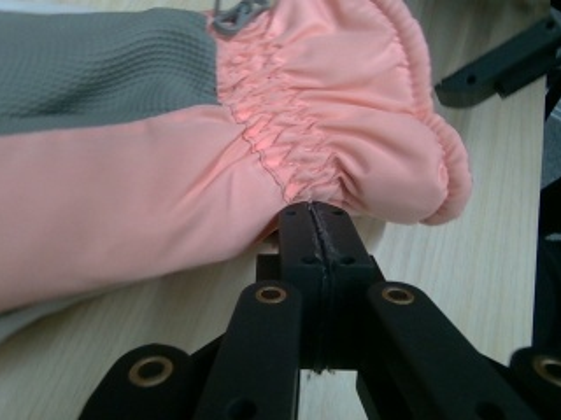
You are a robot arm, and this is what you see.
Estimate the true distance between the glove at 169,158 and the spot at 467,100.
10.5 centimeters
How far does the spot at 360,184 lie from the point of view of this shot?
10.7 centimeters
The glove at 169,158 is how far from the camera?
10.0 centimeters
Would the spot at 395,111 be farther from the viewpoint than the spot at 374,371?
Yes
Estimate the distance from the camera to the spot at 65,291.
10.8 centimeters
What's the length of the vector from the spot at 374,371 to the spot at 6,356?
9.8 centimeters
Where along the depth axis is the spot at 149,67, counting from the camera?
10.9 centimeters
